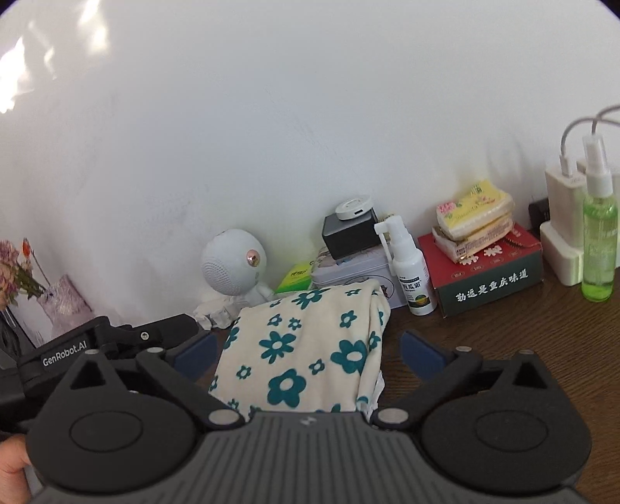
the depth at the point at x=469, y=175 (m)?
0.268
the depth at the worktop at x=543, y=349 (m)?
0.153
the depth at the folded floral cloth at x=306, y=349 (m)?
0.202
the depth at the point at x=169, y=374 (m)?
0.071
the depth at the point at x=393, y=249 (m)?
0.243
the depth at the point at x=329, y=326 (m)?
0.211
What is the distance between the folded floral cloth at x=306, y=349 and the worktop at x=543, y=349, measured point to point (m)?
0.177
